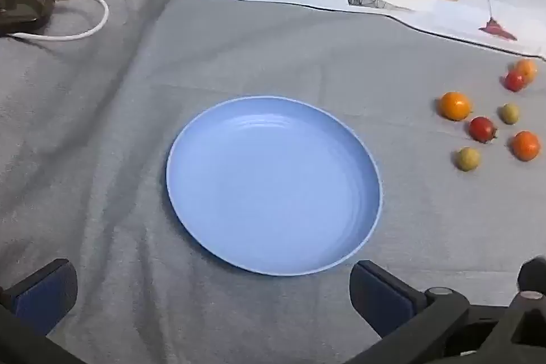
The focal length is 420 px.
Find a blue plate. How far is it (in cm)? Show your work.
Position in the image: (273, 185)
Edges: (166, 186), (380, 186)
Span in pixels = 380 − 166 = 214 px
True span ≈ 19.2 cm
Distance from the camera = focal length × true span / span in pixels = 420 × 19.2 / 214 = 37.7 cm
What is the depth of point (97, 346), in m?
0.29
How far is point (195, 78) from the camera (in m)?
0.47
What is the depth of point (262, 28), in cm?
53.0
